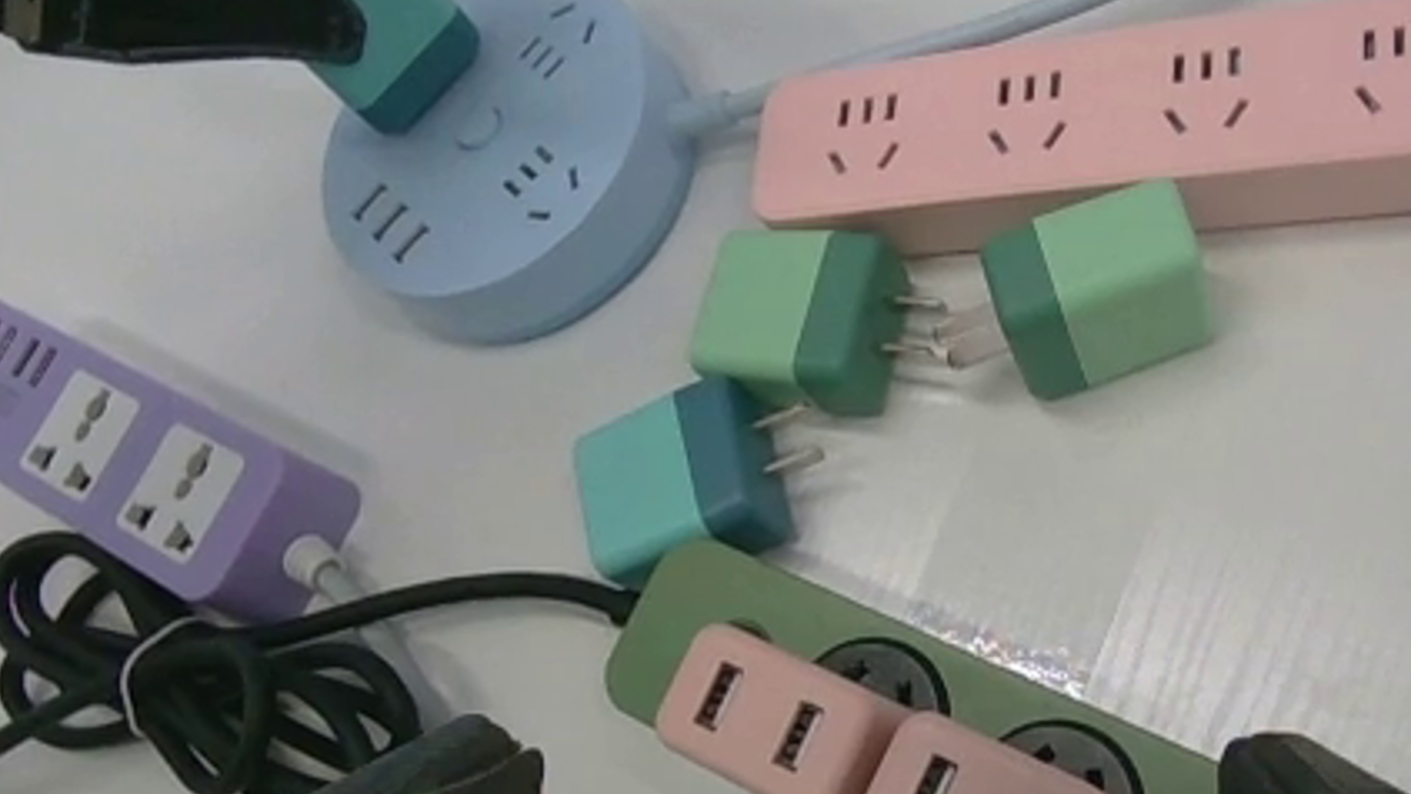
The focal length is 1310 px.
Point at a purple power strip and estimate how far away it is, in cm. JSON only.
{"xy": [181, 488], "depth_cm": 36.5}
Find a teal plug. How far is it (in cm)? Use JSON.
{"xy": [678, 472], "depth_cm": 31.6}
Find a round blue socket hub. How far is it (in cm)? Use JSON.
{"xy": [528, 195], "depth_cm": 35.4}
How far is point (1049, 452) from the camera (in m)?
0.32
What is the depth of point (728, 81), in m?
0.38
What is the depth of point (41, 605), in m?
0.39
